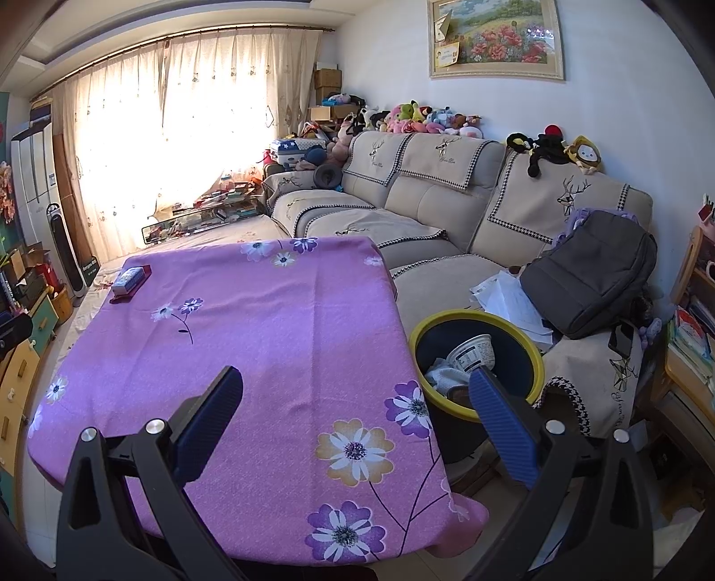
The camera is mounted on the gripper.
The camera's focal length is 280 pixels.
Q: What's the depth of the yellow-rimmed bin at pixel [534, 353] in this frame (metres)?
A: Approx. 0.379 metres
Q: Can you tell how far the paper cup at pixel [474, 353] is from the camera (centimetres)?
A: Approx. 42.3 centimetres
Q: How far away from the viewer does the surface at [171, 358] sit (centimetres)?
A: Approx. 30.9 centimetres
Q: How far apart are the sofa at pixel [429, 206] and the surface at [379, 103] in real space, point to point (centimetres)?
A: Approx. 131.4 centimetres
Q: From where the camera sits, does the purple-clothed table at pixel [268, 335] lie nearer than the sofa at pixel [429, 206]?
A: Yes
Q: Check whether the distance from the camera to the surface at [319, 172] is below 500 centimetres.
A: Yes
